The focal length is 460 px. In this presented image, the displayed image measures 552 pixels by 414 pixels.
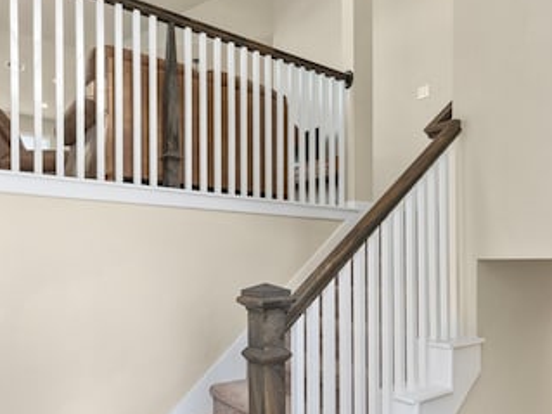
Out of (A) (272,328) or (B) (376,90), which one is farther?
(B) (376,90)

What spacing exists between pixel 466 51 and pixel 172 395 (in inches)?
84.4

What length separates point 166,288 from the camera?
2301 mm

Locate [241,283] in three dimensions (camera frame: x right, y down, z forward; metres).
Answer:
(-0.21, 0.46, 2.63)

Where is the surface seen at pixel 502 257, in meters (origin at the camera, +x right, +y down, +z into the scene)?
(0.93, 0.22, 1.99)

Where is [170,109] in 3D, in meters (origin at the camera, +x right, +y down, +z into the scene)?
(-0.59, -0.52, 2.53)

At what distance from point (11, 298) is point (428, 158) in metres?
1.87

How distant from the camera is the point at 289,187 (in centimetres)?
306

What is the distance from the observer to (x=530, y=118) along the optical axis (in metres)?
1.95

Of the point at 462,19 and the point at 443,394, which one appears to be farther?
the point at 462,19

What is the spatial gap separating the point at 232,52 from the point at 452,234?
5.37ft

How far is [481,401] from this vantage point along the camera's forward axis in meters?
2.07

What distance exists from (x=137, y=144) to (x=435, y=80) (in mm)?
2917

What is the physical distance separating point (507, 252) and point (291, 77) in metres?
1.80

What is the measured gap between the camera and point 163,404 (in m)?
2.19

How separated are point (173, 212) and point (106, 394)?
0.98 m

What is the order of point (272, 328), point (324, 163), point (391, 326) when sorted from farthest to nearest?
point (324, 163) > point (391, 326) > point (272, 328)

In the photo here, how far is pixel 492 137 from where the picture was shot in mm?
2070

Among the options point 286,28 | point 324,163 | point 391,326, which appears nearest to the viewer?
point 391,326

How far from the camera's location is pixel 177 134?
251 cm

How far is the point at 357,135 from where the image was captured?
3429 mm

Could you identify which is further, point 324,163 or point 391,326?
point 324,163

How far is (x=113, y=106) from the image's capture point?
2.35 m
